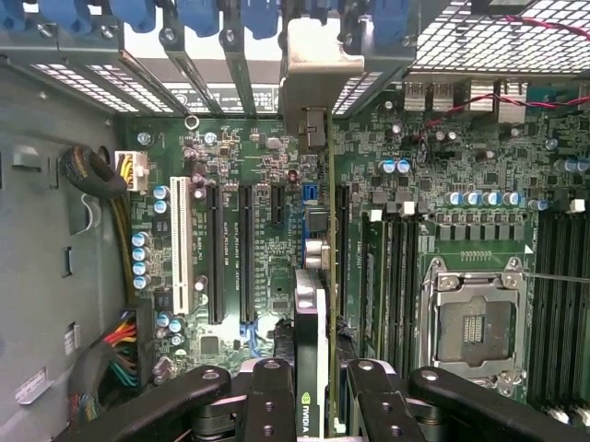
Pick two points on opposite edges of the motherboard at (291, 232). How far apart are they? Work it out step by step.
Actual size ≈ 29.7 cm
Edges: (132, 219), (569, 256)
Apparent size = √((569 - 132)² + (256 - 219)²) = 439 px
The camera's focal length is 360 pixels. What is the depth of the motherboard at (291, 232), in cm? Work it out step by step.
Depth = focal length × actual size / apparent size = 360 × 29.7 / 439 = 24.4 cm
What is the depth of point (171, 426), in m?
0.084
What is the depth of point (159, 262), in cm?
23.5
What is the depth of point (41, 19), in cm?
11.7
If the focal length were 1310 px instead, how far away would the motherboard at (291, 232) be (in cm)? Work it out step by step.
Depth = focal length × actual size / apparent size = 1310 × 29.7 / 439 = 88.6 cm
